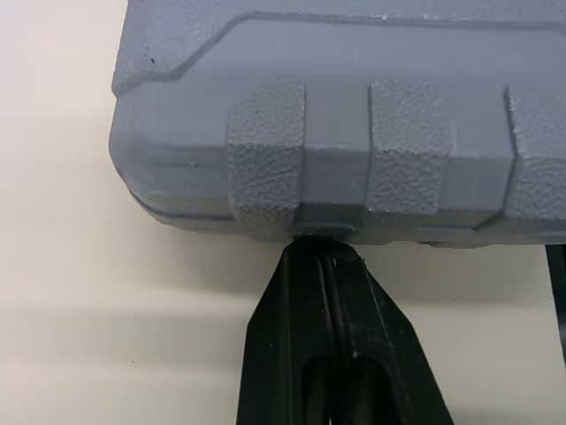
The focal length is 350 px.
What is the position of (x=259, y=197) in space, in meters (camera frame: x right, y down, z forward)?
(-0.005, -0.003, 0.061)

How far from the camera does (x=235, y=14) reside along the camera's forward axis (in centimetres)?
6.3

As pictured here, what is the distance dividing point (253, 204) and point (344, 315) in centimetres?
2.5

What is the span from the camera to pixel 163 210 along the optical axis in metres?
0.070

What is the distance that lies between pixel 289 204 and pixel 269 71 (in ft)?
0.078

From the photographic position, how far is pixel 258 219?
66 millimetres

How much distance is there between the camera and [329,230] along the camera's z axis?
74 millimetres

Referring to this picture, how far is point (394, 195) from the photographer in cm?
6.0

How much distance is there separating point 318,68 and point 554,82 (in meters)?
0.041

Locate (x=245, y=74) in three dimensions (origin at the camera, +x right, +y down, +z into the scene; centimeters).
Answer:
(-0.7, -2.4, 6.1)

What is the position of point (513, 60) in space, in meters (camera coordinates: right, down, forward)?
(0.040, -0.027, 0.061)

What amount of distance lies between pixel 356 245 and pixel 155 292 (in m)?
0.055

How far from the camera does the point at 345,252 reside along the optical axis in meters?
0.076

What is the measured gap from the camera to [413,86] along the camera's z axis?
6.0cm

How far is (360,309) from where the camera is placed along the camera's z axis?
6.2 centimetres

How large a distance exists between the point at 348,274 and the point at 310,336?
1.6 centimetres

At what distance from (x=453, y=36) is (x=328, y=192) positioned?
36mm

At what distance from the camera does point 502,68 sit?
0.061 metres
